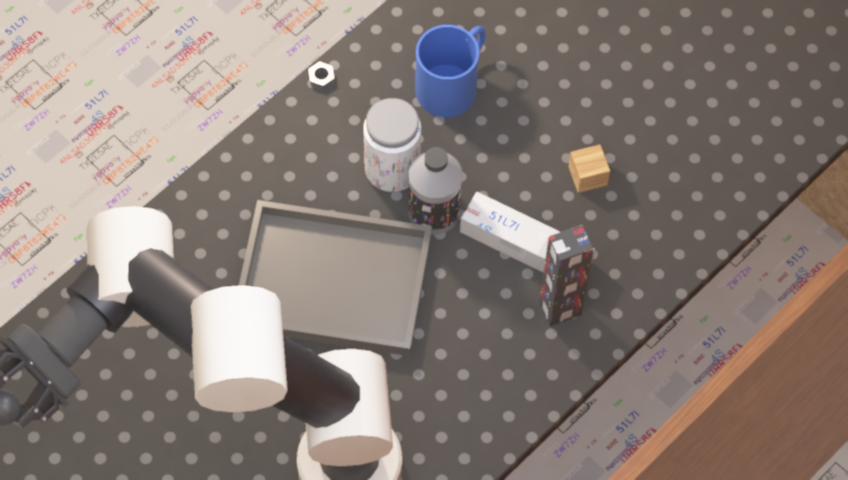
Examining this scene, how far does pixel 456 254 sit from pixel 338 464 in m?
0.415

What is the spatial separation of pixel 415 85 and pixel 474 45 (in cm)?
11.6

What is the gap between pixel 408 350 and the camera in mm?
2947

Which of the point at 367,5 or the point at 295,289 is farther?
the point at 367,5

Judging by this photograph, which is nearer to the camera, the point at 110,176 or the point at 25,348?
the point at 25,348

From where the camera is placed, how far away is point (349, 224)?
303.5 centimetres

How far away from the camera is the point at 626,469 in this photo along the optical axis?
2433 mm

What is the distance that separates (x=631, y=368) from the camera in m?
3.669

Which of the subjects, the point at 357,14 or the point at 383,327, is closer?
the point at 383,327

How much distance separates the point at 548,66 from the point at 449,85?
18.3cm

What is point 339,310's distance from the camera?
2.988m

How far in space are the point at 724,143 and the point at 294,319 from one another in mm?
637

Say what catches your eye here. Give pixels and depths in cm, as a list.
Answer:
- nut (318, 70): 313.9 cm

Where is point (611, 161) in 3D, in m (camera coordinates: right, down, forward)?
(0.254, -0.106, 3.093)

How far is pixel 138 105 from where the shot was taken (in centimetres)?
387.0

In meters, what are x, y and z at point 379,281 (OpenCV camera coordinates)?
(-0.059, 0.055, 3.007)

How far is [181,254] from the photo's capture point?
3.024 metres

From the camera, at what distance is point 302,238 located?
3033 millimetres
